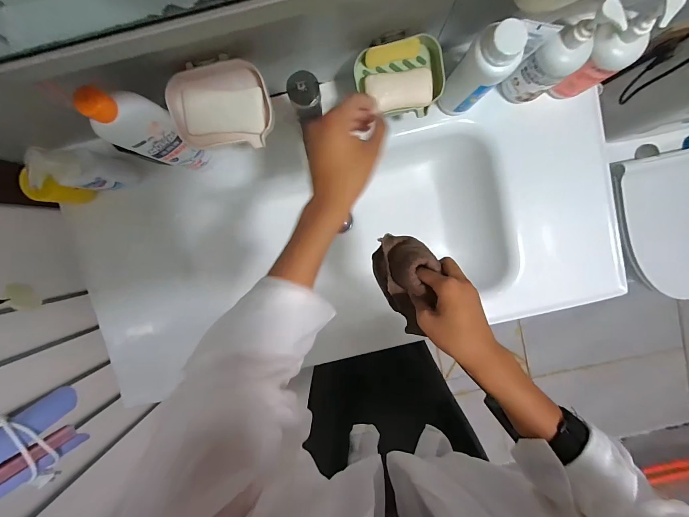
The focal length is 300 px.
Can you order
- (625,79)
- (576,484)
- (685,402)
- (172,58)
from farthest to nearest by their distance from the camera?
(685,402) > (625,79) > (172,58) > (576,484)

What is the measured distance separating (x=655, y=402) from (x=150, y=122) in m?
2.201

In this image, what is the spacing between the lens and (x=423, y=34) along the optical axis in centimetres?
42.5

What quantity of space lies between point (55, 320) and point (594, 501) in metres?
0.773

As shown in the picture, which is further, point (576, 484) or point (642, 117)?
point (642, 117)

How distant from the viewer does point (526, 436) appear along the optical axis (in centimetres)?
29.1

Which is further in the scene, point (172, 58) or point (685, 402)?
point (685, 402)

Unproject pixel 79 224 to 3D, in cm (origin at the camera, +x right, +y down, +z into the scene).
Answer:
(-49.4, -6.4, 55.6)

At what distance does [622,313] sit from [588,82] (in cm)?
140.9

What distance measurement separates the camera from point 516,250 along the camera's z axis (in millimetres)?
575

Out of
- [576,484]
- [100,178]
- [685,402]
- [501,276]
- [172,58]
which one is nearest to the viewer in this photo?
[576,484]

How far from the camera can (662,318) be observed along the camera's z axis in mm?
1344

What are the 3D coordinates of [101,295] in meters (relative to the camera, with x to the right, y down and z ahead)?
(-0.482, 0.073, 0.592)

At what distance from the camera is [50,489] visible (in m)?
0.464

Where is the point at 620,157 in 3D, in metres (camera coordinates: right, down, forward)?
(0.816, -0.299, 0.882)

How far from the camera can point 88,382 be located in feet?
1.819

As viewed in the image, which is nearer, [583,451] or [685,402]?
[583,451]

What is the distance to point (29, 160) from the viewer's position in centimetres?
39.8

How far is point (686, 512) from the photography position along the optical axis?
243mm

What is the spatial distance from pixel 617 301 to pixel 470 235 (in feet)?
4.262

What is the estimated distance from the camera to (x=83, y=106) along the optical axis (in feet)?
1.006

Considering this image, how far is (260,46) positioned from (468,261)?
55.6 cm

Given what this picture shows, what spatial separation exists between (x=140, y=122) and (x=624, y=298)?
1.876 m
